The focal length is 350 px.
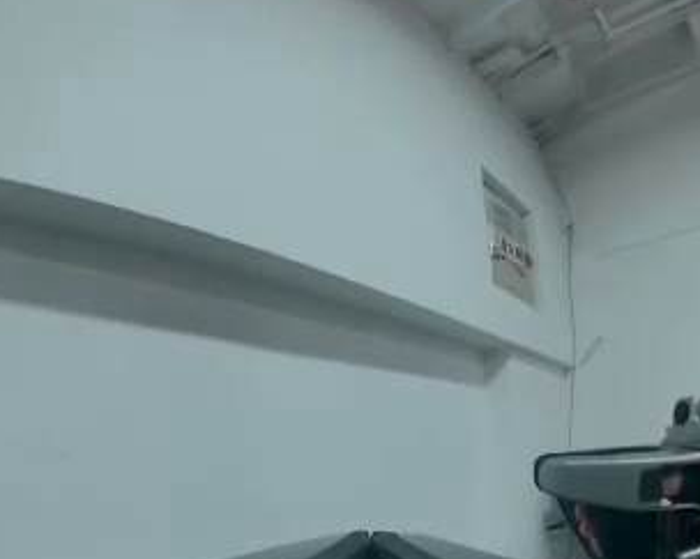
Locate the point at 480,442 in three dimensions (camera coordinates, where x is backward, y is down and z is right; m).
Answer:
(-1.168, 0.608, 0.504)

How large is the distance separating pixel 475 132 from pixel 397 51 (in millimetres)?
491

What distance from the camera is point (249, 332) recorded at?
2.569 ft

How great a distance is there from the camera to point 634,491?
0.440 ft

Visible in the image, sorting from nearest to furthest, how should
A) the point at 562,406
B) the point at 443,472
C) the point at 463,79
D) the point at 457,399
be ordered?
the point at 443,472 < the point at 457,399 < the point at 562,406 < the point at 463,79

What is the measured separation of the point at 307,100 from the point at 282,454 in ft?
2.981

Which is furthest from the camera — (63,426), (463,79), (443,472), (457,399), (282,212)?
(463,79)

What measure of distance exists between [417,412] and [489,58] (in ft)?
6.276

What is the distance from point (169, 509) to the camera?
54.5 cm

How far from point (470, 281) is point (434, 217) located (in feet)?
0.804

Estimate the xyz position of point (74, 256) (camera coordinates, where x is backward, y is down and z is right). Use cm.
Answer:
(-61.5, -7.3, -55.2)

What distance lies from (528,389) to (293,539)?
111.0cm

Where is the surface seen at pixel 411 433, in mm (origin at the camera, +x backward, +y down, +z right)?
(-971, 465, 188)

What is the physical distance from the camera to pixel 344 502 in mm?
765

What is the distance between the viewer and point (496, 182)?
5.008ft

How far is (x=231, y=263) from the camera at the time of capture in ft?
2.493

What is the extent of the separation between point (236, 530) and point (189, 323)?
466 mm

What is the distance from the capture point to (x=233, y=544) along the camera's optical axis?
1.907ft

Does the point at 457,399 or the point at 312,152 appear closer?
the point at 312,152

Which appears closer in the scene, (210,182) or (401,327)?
(210,182)

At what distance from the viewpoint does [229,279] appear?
79.7cm

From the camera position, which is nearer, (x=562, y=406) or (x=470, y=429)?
(x=470, y=429)

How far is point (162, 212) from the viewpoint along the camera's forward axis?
0.606 meters
